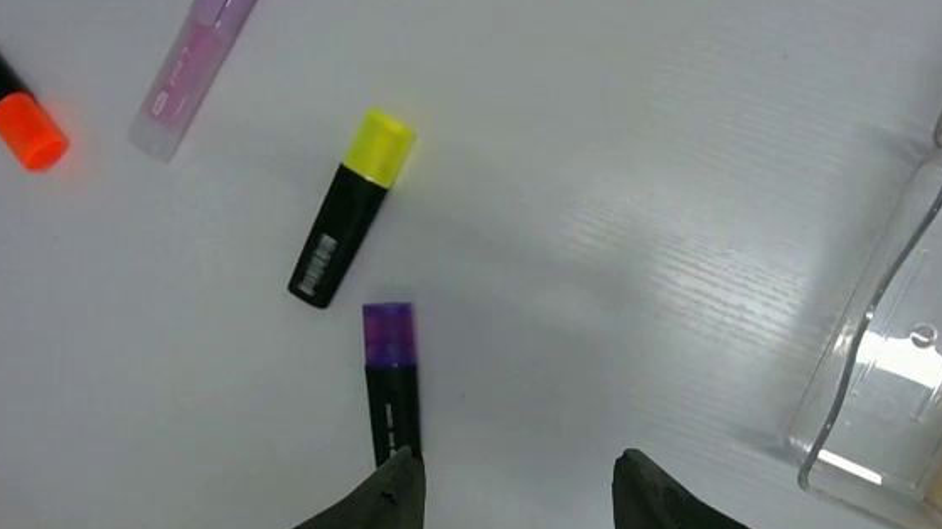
sideways offset of the pale lilac marker at <194, 58> from fingertips = left 17 cm
the orange highlighter at <10, 108> horizontal offset from tool tip = left 27 cm
